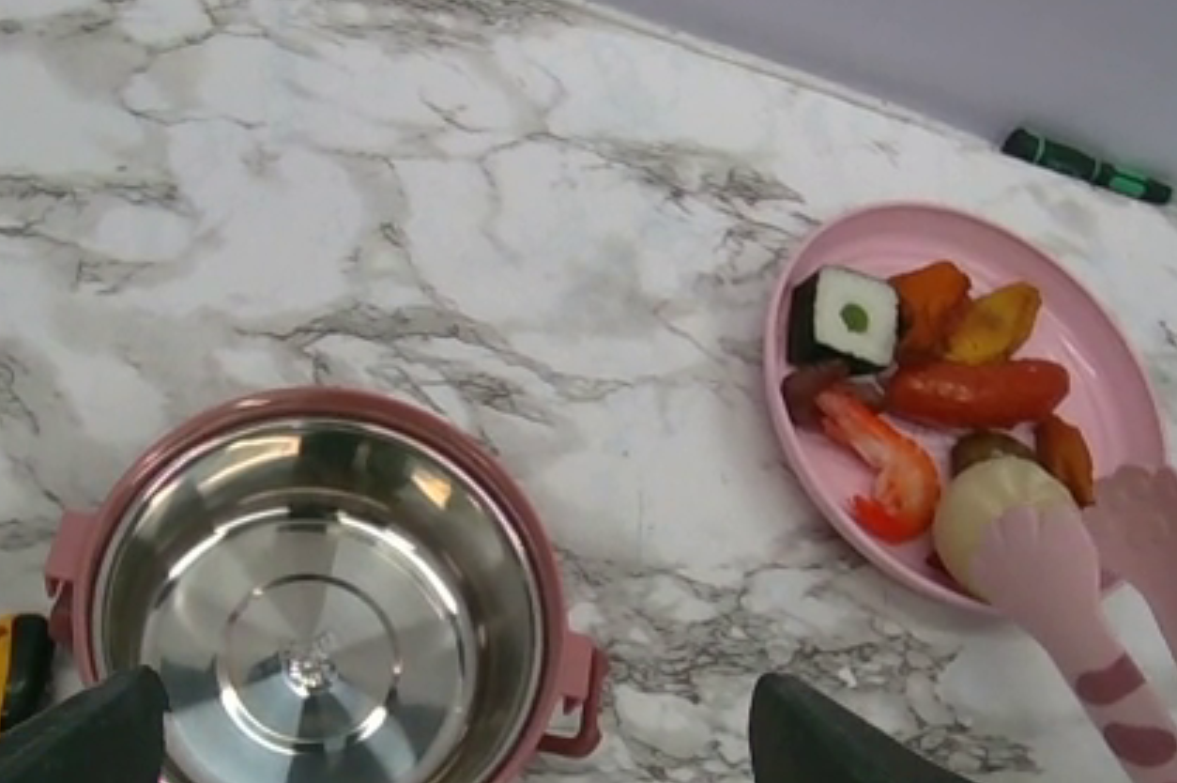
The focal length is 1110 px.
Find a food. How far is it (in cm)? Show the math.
Position in the image: (843, 308)
Endpoints: (788, 313), (898, 323)
Apparent span = sqrt((898 - 788)^2 + (323 - 313)^2) = 110 px
Physical span: about 4.8 cm
Distance from the camera = focal length * physical span / apparent span = 1110 * 4.8 / 110 = 48.4 cm
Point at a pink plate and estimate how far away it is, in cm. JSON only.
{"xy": [885, 237], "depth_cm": 51.0}
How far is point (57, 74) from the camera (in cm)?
43.9
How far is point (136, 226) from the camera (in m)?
0.425
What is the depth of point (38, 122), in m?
0.429
